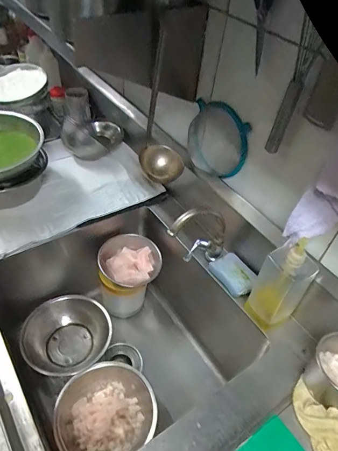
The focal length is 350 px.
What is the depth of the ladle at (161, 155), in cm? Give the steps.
Endpoints: (161, 22), (182, 173)
Actual size: about 36.5 cm
Size in the image = sqrt((182 - 161)^2 + (173 - 22)^2) = 152 px
Depth = focal length * actual size / size in the image = 350 * 36.5 / 152 = 84.0 cm
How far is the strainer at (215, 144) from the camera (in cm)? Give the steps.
Endpoints: (220, 101), (220, 179)
Actual size: about 19.5 cm
Size in the image = 179 - 101 = 78 px
Depth = focal length * actual size / size in the image = 350 * 19.5 / 78 = 87.5 cm
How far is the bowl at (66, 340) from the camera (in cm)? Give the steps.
Endpoints: (18, 335), (112, 335)
Actual size: about 27.3 cm
Size in the image = 112 - 18 = 94 px
Depth = focal length * actual size / size in the image = 350 * 27.3 / 94 = 101.6 cm
